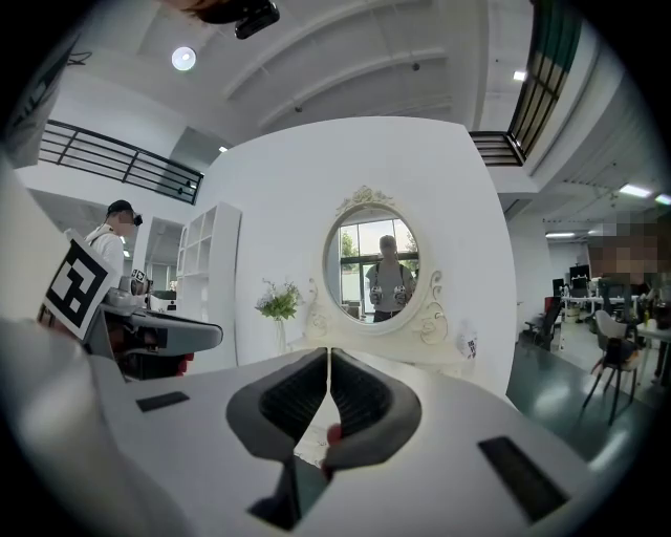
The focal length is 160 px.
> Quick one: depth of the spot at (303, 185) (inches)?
The spot at (303, 185) has a depth from the camera of 36.6 inches.
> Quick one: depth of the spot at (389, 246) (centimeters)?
Measured from the camera, the spot at (389, 246) is 68.7 centimeters away.
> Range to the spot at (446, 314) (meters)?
From the viewpoint of this photo, the spot at (446, 314) is 0.546 meters away.
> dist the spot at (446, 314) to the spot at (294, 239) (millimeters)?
As the crow flies, the spot at (446, 314) to the spot at (294, 239) is 853 millimeters.
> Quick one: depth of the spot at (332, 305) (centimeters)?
Measured from the camera, the spot at (332, 305) is 74.1 centimeters away.
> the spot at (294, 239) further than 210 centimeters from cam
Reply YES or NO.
NO.
